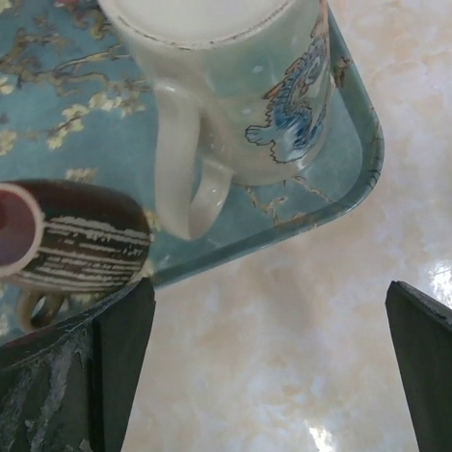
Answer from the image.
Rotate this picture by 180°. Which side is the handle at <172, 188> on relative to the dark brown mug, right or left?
Left.
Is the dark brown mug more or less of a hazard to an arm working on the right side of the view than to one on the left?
Less.
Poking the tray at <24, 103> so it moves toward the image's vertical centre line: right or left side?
Left.
